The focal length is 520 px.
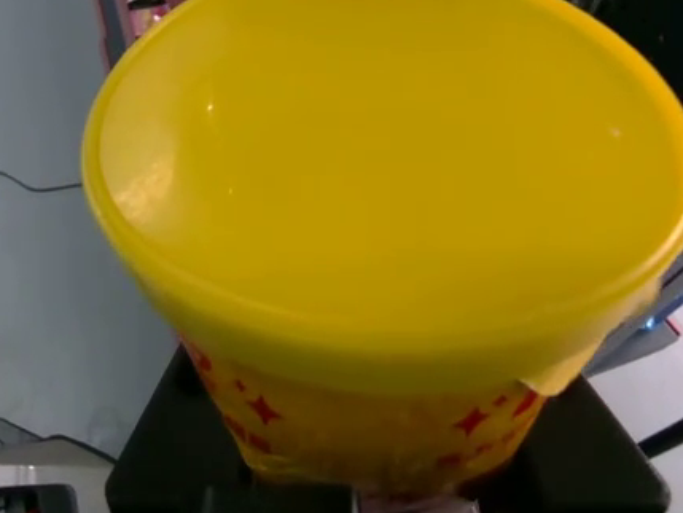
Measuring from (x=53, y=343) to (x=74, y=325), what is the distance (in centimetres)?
5.8

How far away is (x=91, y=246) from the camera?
51.81 inches

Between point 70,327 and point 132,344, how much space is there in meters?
0.16

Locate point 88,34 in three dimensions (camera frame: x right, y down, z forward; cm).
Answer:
(-85.7, -75.2, 173.0)

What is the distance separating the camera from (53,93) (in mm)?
1571

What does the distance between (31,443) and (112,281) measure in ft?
1.65

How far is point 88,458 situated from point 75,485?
45 millimetres

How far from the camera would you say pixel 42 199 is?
1373 millimetres

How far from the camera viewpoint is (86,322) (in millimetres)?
1212

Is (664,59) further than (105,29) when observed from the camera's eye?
No

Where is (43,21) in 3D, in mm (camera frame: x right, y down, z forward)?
(-1017, -803, 1736)

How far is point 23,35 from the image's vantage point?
169.1cm

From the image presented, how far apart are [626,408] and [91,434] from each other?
128.0 centimetres

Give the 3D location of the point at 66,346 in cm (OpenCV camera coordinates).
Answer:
(-63.6, 20.8, 117.6)

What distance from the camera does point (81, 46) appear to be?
1.69m

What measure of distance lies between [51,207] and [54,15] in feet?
2.76

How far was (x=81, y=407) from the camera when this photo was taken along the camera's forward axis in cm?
111.2

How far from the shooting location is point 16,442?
844 mm

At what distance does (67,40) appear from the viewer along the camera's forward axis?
5.589 ft
